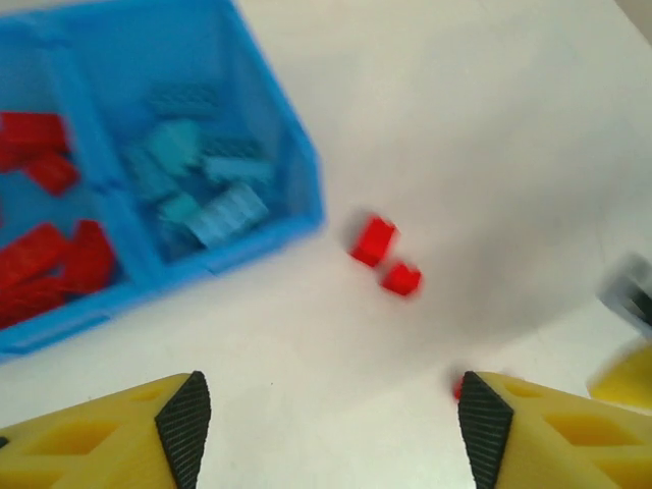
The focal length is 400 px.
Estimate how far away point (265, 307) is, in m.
0.377
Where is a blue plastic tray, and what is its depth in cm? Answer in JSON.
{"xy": [100, 48], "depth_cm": 35.2}
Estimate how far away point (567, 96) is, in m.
0.547
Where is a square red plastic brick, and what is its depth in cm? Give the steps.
Position in the image: (28, 131)
Opposite edges: (33, 150), (34, 113)
Size in pixels = sqrt((34 - 33)^2 + (150 - 113)^2) = 37 px
Actual size ≈ 3.4 cm
Distance from the camera = focal length * actual size / size in pixels = 400 * 3.4 / 37 = 36.8 cm
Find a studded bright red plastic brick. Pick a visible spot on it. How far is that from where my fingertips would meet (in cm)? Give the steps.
Where the fingertips would meet: pixel (333, 393), depth ≈ 9.4 cm
Studded bright red plastic brick: pixel (370, 250), depth ≈ 38.1 cm
Ahead = object depth - fingertip depth = 38.1 - 9.4 = 28.7 cm
Right of the fingertips ≈ 4.0 cm
Down from the fingertips ≈ -2.9 cm
Straight-line distance = sqrt(ahead^2 + right^2 + down^2) = sqrt(28.7^2 + 4.0^2 + (-2.9)^2) = 29.1 cm
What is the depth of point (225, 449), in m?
0.330
